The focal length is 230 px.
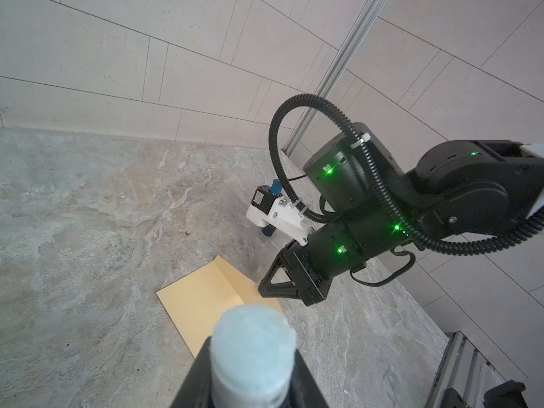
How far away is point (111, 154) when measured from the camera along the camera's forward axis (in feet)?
1.439

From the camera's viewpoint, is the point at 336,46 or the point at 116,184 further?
the point at 336,46

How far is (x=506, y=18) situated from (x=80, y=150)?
0.907 meters

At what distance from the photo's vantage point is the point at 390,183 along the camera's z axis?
0.224 meters

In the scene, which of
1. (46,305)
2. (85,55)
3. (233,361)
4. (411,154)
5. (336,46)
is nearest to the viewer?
(233,361)

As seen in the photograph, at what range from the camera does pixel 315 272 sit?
0.280 m

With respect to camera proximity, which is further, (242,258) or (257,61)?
(257,61)

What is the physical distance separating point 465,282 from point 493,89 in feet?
1.383

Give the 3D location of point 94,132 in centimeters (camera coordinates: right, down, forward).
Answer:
(-40.0, -15.0, 47.5)

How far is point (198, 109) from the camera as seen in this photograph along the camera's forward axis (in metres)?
0.601

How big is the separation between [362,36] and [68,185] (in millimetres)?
831

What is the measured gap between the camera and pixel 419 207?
216 mm

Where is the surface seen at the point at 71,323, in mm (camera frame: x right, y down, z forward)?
(-233, 130, 232)

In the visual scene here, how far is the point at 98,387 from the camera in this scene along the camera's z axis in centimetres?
21.0

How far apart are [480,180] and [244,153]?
0.598 metres

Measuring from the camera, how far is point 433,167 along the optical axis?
0.758 ft

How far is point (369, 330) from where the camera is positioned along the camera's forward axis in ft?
1.564

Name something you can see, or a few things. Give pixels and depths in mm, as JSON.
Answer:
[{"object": "glue stick", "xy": [252, 353], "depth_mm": 61}]
